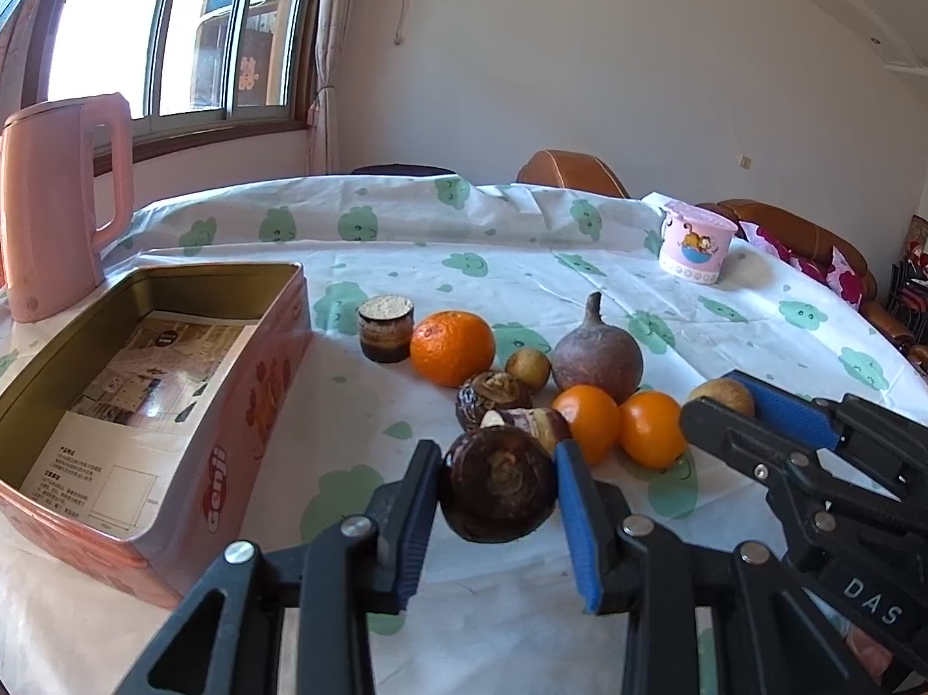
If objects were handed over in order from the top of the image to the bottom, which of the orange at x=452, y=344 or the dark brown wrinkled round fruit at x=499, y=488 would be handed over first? the orange
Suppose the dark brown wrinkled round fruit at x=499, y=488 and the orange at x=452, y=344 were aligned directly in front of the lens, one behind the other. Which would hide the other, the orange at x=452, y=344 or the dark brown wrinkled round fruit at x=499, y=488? the dark brown wrinkled round fruit
